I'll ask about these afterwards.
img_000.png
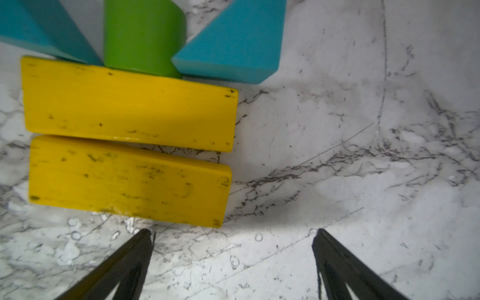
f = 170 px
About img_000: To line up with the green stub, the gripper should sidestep left.
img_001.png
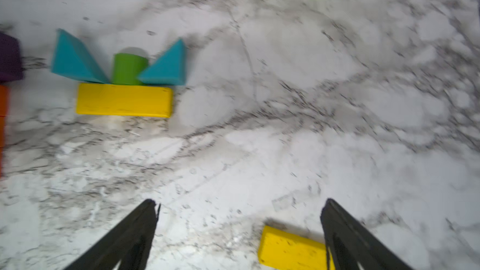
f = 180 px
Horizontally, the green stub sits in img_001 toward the left.
